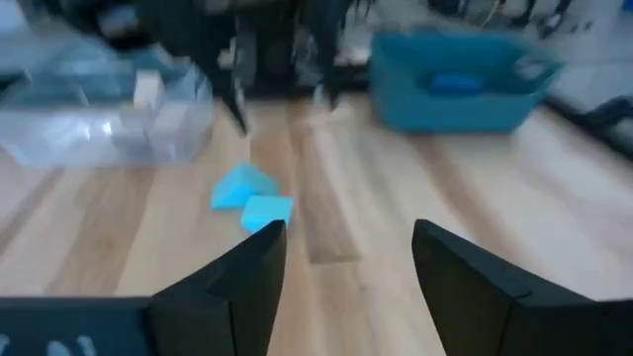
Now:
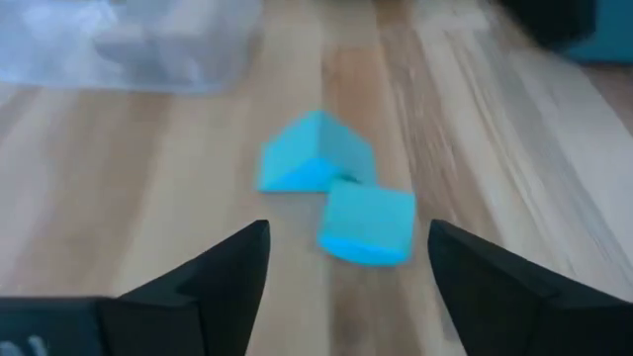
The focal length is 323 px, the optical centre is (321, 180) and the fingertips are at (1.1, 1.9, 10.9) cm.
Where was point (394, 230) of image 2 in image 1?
[282, 216]
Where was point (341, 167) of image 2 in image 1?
[257, 190]
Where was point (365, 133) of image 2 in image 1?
[274, 177]
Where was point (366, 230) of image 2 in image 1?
[267, 216]
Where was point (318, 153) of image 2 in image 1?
[242, 184]
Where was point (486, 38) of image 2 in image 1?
[350, 123]
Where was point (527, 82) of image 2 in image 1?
[371, 145]
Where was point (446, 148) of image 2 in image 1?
[320, 183]
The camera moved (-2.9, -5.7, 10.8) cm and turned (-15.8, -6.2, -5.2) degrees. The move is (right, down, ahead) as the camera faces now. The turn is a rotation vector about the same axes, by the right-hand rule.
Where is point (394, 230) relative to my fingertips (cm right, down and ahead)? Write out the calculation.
Match in image 1: (282, 216)
Lens distortion: small
Corrected for the turn = (282, 216) rotated by (15.8, 6.2, 5.2) degrees = (318, 124)
Disparity in y = 124 - 230 = -106 px
Pixels from centre = 124 - 180 = -56 px
Depth = (focal length * move down - pixels from centre * move ahead) / disparity = (323 * (-5.7) - (-56) * 10.8) / (-106) = (-1841.1 - (-604.8)) / (-106) = -1236.3 / (-106) = 11.7 cm
Right of the camera = (x - centre x) * depth / focal length = (394 - 321) * 11.7 / 323 = 2.6 cm
Down from the camera = (y - centre y) * depth / focal length = (230 - 180) * 11.7 / 323 = 1.8 cm
From the fingertips = (right, down, depth) - fingertips = (2.6, 1.8, 11.7) - (1.1, 1.9, 10.9) = (1.5, -0.1, 0.8) cm
Would the fingertips close on that exact spot? maybe
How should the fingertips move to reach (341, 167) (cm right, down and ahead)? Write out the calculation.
Match in image 1: (257, 190)
Lens distortion: small
Corrected for the turn = (257, 190) rotated by (15.8, 6.2, 5.2) degrees = (295, 95)
Disparity in y = 95 - 167 = -72 px
Pixels from centre = 95 - 180 = -85 px
Depth = (focal length * move down - pixels from centre * move ahead) / disparity = (323 * (-5.7) - (-85) * 10.8) / (-72) = (-1841.1 - (-918)) / (-72) = -923.1 / (-72) = 12.8 cm
Right of the camera = (x - centre x) * depth / focal length = (341 - 321) * 12.8 / 323 = 0.8 cm
Down from the camera = (y - centre y) * depth / focal length = (167 - 180) * 12.8 / 323 = -0.5 cm
From the fingertips = (right, down, depth) - fingertips = (0.8, -0.5, 12.8) - (1.1, 1.9, 10.9) = (-0.3, -2.4, 1.9) cm
Would the fingertips close on that exact spot? no
